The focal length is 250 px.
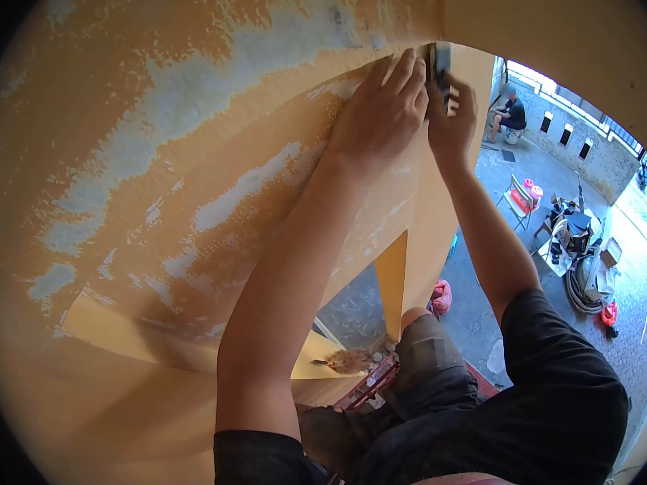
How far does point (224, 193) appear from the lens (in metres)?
0.206

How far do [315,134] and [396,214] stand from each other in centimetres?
26.3

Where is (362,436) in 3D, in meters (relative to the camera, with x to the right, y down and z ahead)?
(0.079, 0.438, 0.428)

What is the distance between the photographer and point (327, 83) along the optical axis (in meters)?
0.195

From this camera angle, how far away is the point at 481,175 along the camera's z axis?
3119 millimetres

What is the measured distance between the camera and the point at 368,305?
2.625 metres

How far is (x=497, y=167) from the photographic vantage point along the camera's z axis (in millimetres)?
3163

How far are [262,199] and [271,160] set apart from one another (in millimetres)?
41

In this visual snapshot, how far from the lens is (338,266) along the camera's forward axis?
0.425 metres

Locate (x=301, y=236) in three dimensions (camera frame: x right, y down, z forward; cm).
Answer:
(-2.0, -0.6, 22.5)

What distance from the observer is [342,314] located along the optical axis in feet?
8.698

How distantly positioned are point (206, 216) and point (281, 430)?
211mm

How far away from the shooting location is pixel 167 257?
0.663 feet

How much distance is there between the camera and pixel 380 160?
0.235 metres

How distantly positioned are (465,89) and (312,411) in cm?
81.3

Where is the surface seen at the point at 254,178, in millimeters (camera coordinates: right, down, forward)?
(-63, -58, 218)

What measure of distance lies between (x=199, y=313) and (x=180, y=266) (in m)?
0.085
